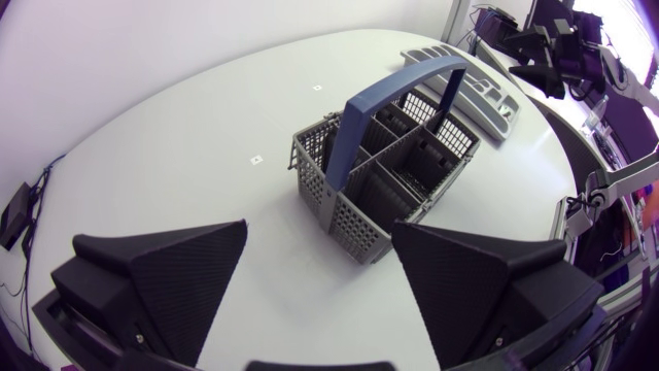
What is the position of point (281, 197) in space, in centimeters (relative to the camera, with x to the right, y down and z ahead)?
(-5.6, 4.3, 34.0)

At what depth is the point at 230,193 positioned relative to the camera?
1.108ft

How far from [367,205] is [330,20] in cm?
70.4

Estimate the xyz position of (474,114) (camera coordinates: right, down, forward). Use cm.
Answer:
(37.6, -13.0, 46.9)

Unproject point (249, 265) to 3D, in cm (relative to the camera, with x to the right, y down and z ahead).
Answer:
(-9.1, 12.6, 27.6)

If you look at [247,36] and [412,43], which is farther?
[412,43]

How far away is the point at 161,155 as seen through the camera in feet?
1.222

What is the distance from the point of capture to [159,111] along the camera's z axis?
1.469ft

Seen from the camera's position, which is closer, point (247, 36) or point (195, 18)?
point (195, 18)

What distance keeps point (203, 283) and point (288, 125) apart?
15.25 inches

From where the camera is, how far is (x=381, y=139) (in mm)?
302

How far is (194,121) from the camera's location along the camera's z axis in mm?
429

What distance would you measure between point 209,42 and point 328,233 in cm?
57.0

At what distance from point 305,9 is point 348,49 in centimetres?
19.7

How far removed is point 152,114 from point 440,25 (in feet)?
4.995

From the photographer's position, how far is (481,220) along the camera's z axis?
12.90 inches

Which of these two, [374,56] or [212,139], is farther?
[374,56]

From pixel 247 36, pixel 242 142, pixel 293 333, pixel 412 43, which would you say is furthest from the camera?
pixel 412 43

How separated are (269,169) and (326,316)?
0.773 ft

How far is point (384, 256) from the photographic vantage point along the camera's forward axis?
288mm

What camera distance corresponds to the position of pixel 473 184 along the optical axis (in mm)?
372

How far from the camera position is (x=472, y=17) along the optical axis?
3.446 feet

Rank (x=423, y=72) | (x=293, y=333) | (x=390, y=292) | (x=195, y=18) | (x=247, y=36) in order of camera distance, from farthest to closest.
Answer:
(x=247, y=36) > (x=195, y=18) > (x=390, y=292) > (x=293, y=333) > (x=423, y=72)
